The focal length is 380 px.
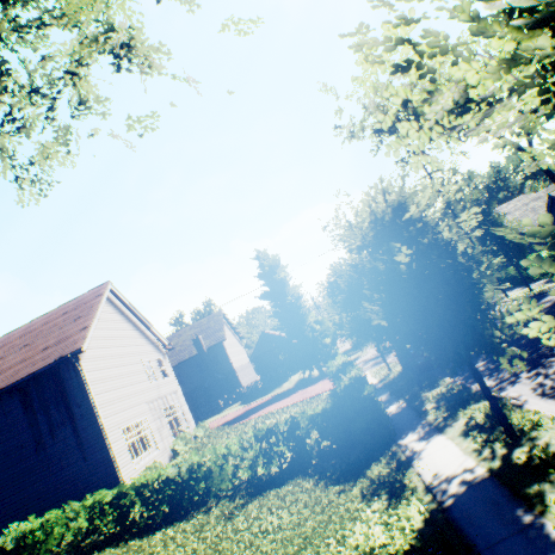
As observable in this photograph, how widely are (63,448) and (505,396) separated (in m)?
18.2

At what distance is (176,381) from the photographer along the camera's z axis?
91.2 feet

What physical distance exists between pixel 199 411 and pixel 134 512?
2828 cm

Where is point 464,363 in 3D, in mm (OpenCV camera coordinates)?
(4235, 1931, 8698)

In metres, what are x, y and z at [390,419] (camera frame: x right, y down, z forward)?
(3.76, 4.70, 12.86)

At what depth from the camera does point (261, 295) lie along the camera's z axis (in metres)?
39.2

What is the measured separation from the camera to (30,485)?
1784 centimetres

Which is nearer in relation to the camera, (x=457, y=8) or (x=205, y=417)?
(x=457, y=8)

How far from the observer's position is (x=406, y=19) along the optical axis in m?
2.10

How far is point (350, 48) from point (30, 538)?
58.3 feet

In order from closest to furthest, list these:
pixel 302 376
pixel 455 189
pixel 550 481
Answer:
pixel 550 481 → pixel 455 189 → pixel 302 376

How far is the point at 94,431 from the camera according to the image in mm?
17868

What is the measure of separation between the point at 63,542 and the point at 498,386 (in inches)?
635

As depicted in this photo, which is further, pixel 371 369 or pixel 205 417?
pixel 205 417

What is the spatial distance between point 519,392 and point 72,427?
1819 centimetres

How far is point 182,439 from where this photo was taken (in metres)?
23.2

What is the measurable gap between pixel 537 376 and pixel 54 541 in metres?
17.4

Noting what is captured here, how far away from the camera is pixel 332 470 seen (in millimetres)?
11489

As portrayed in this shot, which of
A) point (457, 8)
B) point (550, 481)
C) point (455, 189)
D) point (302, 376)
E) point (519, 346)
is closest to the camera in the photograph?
point (457, 8)

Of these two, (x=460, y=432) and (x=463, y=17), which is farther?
(x=460, y=432)

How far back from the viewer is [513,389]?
11.3 m

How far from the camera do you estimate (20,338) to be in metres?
22.8

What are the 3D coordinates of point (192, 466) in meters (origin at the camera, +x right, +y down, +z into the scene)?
(-2.95, 6.54, 13.58)
